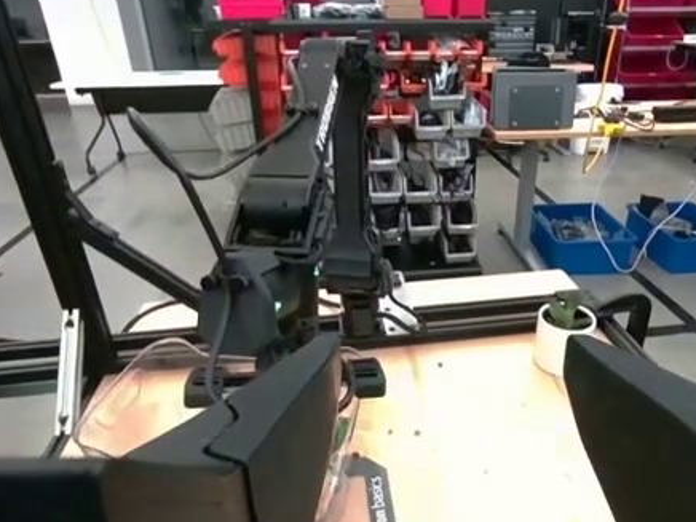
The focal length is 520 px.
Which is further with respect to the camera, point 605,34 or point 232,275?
point 605,34

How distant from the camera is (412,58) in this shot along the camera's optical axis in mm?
2063

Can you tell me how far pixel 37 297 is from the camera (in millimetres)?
2553

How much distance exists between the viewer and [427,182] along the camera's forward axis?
7.550ft

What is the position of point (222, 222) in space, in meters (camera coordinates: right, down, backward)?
(-0.749, -0.232, -3.240)

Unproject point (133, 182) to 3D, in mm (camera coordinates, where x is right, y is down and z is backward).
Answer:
(-1572, -578, -4011)

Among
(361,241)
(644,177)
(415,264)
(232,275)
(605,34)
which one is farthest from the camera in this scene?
(605,34)

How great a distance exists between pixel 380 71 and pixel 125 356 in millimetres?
522

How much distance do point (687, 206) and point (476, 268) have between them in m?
1.394

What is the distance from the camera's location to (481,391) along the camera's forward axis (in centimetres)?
65.1

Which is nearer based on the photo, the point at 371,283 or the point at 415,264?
the point at 371,283

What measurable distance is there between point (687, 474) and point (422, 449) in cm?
54.7

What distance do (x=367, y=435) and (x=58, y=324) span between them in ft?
6.985

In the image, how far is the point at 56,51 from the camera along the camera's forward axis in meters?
4.693

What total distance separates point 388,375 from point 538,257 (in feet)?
7.262

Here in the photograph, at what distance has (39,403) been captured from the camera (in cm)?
71.2

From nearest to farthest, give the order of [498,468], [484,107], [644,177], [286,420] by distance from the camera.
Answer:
[286,420]
[498,468]
[484,107]
[644,177]

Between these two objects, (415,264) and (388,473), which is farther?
(415,264)

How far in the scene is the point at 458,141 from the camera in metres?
2.172

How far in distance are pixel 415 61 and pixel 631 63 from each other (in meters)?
3.251

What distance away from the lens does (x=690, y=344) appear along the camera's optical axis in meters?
1.997

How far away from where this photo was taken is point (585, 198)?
3276 millimetres

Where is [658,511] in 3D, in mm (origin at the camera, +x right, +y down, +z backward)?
(45, 36, -70)
